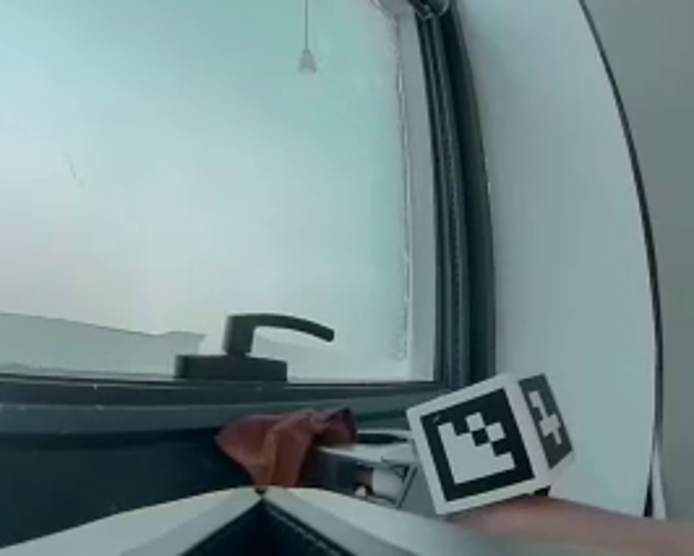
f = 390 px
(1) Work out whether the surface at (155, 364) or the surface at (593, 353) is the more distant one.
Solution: surface at (593, 353)
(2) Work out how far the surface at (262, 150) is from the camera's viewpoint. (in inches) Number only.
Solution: 17.2
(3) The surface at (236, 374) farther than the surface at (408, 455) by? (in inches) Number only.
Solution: 2.9
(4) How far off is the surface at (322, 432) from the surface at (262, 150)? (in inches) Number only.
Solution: 12.4
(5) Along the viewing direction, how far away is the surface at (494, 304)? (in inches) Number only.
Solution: 27.2
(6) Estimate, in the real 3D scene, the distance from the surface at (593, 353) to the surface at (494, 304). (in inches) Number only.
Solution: 7.1
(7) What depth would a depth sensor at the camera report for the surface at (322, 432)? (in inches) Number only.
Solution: 11.1
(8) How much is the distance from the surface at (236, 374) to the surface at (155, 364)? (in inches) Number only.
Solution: 2.8
